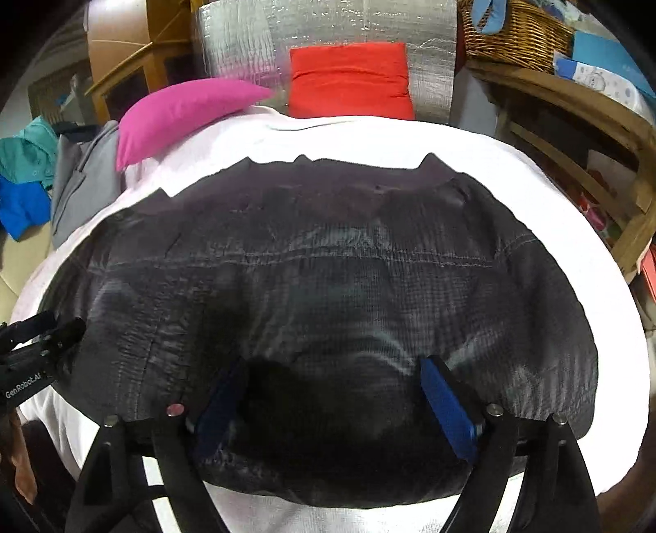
| lens-to-point at [201, 141] distance | 19in |
| distance camera to the point at [354, 242] | 6in |
| the point at [355, 365] depth from viewpoint | 4in |
| measured depth of the point at [137, 198] | 17in |
| farther item, the point at [181, 460] vs the point at [364, 285] | the point at [364, 285] |
| the point at [248, 95] depth from viewpoint | 18in |
| true distance the point at [181, 460] to the point at [364, 285] | 5in |
